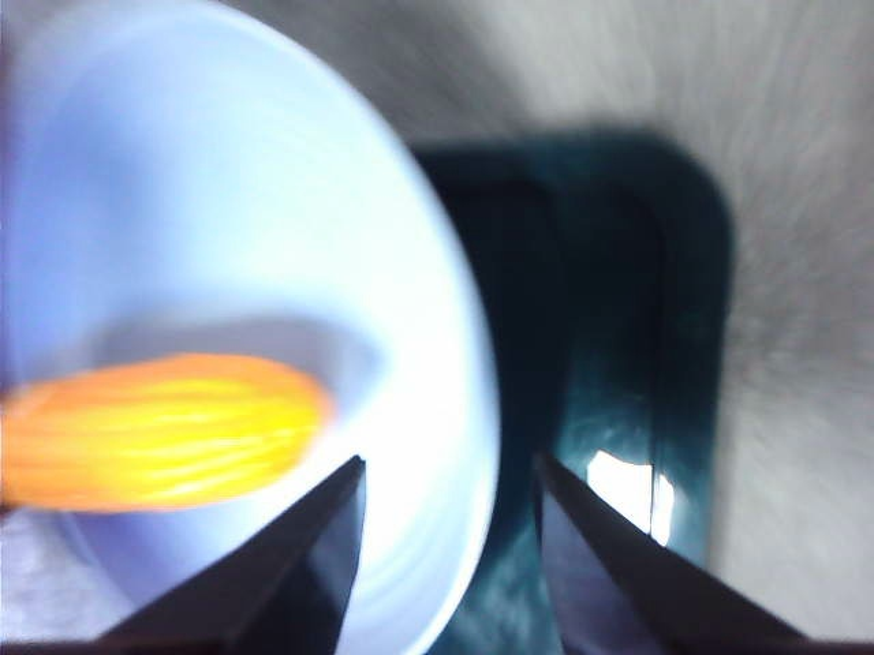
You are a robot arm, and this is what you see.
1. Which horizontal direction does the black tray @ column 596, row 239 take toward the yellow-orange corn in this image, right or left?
left
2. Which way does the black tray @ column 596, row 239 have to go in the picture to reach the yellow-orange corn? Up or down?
down
